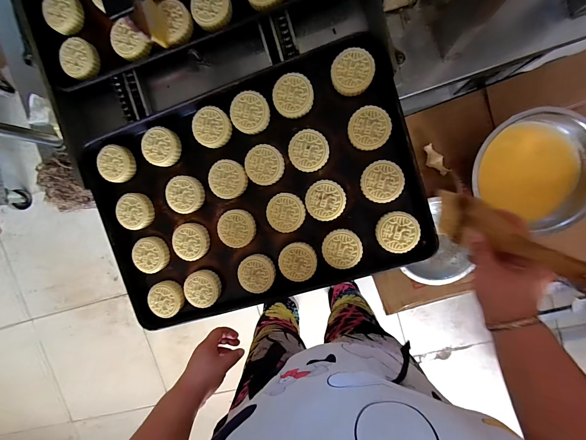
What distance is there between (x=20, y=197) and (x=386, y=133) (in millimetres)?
1683

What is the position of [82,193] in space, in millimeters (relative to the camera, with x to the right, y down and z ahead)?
(-456, -57, 608)

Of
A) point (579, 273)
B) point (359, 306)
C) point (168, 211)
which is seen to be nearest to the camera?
point (579, 273)

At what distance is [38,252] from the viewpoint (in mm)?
1451

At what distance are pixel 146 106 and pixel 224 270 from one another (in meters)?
0.361

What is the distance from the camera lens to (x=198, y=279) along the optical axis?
0.548m

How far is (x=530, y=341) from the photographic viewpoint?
0.339m

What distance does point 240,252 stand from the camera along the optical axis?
0.553 metres

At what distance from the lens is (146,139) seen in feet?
1.750

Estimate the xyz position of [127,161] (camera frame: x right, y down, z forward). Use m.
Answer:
(-0.325, -0.115, 0.551)

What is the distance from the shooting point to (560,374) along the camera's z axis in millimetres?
312

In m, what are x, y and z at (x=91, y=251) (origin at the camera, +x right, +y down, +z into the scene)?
(-1.088, 0.168, 1.516)

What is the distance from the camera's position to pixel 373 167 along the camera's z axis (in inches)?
19.01

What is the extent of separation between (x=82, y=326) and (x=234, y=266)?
1395 mm

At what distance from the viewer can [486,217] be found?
0.360 metres

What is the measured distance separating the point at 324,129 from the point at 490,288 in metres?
0.351

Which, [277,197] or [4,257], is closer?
[277,197]

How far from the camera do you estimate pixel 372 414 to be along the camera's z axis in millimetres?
233

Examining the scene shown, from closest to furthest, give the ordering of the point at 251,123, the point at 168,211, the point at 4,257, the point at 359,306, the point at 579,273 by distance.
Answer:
the point at 579,273 → the point at 251,123 → the point at 168,211 → the point at 359,306 → the point at 4,257

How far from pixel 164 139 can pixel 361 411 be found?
51.9 centimetres

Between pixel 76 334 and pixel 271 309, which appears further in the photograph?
pixel 76 334

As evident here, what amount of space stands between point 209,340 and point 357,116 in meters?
0.468
